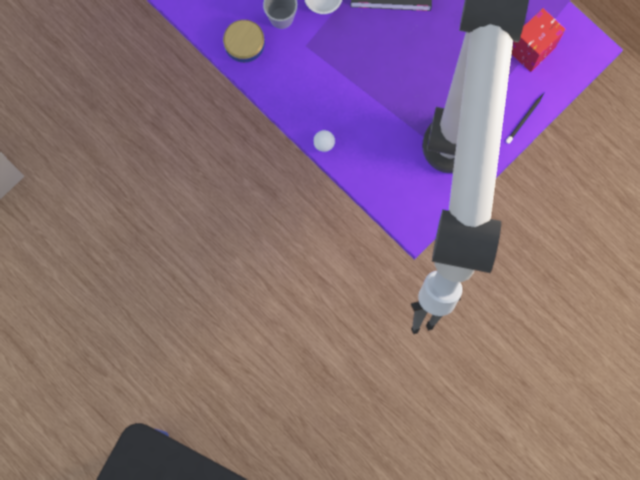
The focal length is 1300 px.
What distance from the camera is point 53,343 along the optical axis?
11.103ft

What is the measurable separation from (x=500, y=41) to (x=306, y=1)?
2.458 ft

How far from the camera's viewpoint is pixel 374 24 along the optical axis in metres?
2.717

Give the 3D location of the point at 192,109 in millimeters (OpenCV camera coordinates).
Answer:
(-343, -351, 3495)

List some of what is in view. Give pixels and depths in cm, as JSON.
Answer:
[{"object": "ball", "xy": [324, 141], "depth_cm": 263.0}, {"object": "pen", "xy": [524, 119], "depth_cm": 267.0}]

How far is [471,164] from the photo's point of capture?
2.061 metres

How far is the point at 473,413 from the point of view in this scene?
3346 mm

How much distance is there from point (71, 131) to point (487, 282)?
1178 millimetres

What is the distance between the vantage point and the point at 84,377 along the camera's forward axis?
336.8 centimetres

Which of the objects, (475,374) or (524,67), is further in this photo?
(475,374)

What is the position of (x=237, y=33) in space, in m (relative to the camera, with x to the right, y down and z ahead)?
(-0.170, -0.425, 2.679)

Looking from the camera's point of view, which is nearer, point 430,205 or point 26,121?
point 430,205

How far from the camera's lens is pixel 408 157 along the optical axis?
266.6 centimetres

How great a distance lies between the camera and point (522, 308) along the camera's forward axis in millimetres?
3394

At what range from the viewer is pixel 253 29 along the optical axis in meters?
2.680

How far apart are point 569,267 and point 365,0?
1.072 meters

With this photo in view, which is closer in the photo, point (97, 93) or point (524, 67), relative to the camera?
point (524, 67)

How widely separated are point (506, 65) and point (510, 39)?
41 millimetres
